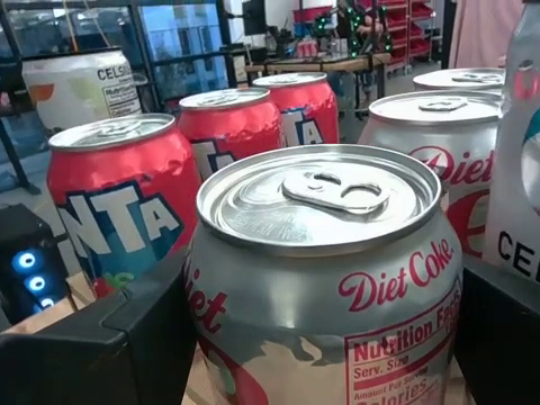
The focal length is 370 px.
Give me the range from the camera to point [437, 98].
Point [437, 98] lies at roughly 0.5 ft from the camera.
farther from camera: point [311, 30] than point [169, 50]?
no
i need the depth for point [375, 378]
In this image, the depth of point [375, 378] is roughly 0.2 ft.
Please report the distance between the lens and point [324, 289].
The picture puts point [324, 289] at a depth of 0.2 ft.
